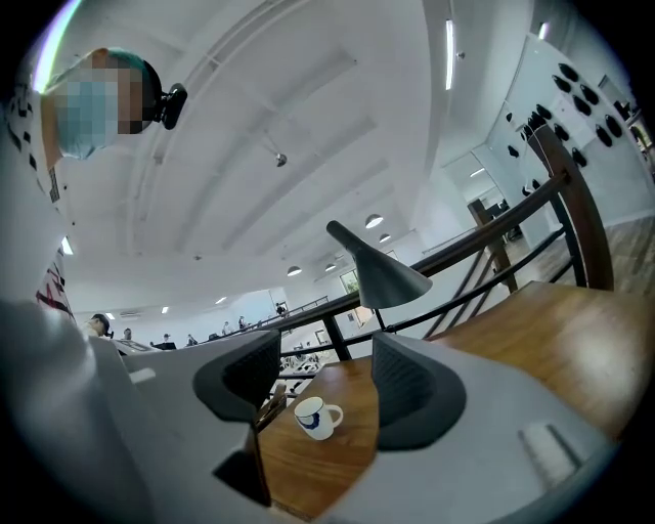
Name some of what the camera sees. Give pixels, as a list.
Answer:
- cup [315, 417]

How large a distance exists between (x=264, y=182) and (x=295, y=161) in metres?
0.815

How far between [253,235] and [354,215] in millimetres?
3608

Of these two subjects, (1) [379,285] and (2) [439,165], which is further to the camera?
(2) [439,165]

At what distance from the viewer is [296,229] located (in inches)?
204.43

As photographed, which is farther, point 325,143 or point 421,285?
point 325,143

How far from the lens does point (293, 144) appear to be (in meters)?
2.549

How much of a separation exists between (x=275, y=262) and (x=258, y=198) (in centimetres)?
353.7

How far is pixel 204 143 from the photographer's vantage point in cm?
173.7

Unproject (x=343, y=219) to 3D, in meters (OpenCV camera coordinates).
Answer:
(0.682, -1.438, 5.582)

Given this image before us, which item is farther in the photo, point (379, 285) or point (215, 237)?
point (215, 237)

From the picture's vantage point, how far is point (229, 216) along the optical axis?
3468mm

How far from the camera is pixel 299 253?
21.776ft

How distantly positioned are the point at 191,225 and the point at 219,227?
0.711 m

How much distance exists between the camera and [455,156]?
7.837 feet

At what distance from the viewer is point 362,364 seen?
0.603 meters

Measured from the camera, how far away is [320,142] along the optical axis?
107.22 inches

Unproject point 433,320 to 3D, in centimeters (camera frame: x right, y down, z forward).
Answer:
(144.9, 83.3, 174.0)
